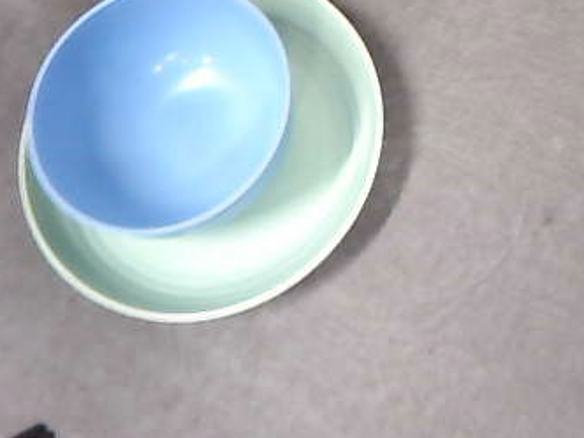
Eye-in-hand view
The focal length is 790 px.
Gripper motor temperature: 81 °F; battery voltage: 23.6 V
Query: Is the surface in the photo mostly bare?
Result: Yes, it is mostly bare.
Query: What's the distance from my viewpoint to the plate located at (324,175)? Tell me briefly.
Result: About 16.5 inches from the camera.
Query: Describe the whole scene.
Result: A shiny blue bowl rests in a larger, pale green dish toward the upper left, on a grey-brown surface. The rest of the surface is mostly empty. A small part of something black shows at the bottom left corner.
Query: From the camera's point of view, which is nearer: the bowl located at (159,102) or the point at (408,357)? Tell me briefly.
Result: The closer one is the point at (408,357).
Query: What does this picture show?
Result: A blue bowl sits inside a wider pale green dish on a plain greyish surface.
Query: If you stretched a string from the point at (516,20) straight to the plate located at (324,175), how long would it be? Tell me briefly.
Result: Estimated: 5.3 inches.
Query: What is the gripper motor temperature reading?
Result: 81 °F
